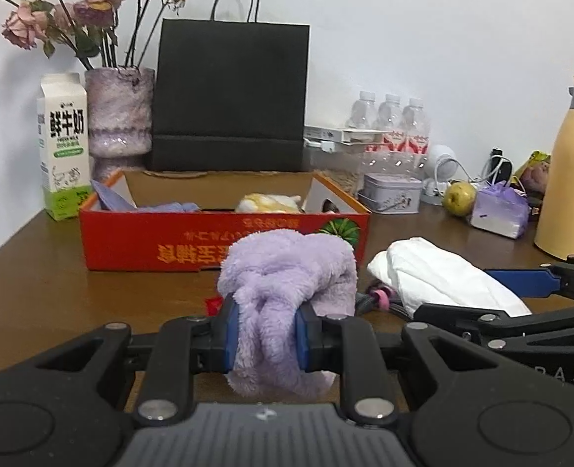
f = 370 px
Between the spot at pixel (x=184, y=181) and the spot at pixel (x=190, y=236), the one more in the foreground is the spot at pixel (x=190, y=236).
The camera is separated from the spot at pixel (x=559, y=359) by 10 cm.
The photo places the spot at pixel (x=411, y=109) at a depth of 74 cm.
Straight-line distance, the spot at pixel (x=559, y=359) to the spot at pixel (x=74, y=7): 60 cm.
